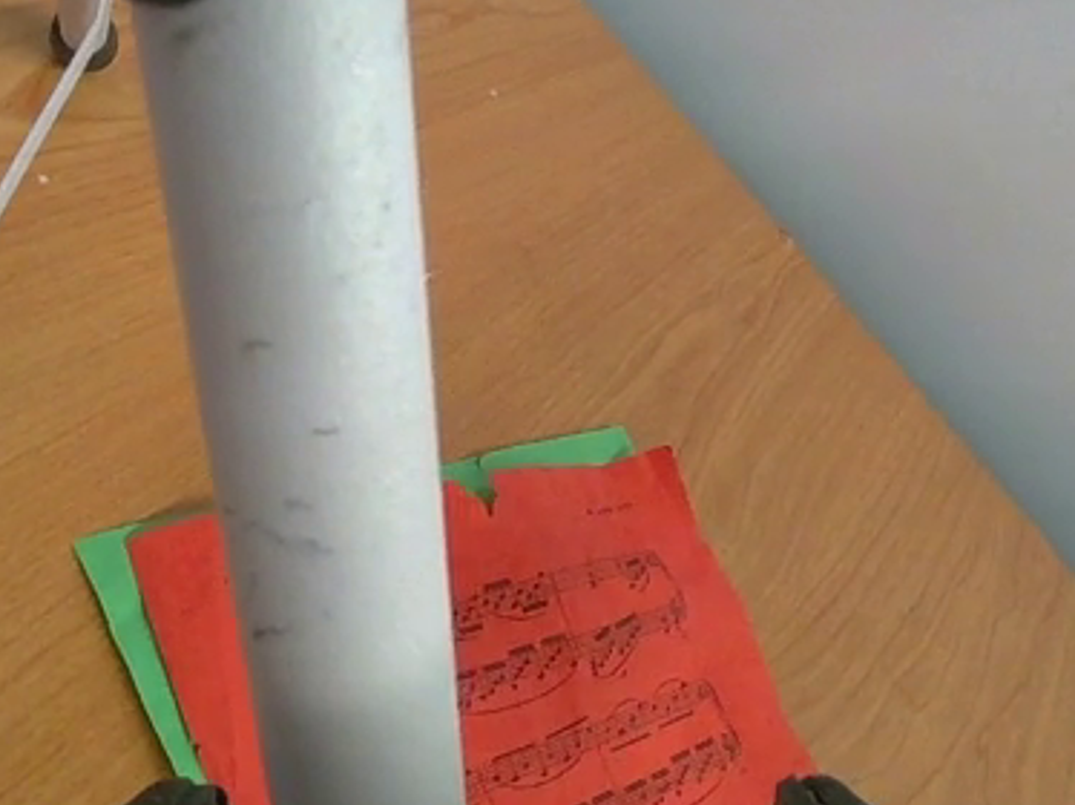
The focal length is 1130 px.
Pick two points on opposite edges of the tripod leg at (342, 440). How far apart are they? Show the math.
Real size ≈ 1.1 cm
Edges: (212, 449), (433, 434)
Size in pixels = √((433 − 212)² + (449 − 434)²) = 222 px
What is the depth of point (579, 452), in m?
0.391
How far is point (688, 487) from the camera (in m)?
0.423
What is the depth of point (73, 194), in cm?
32.2
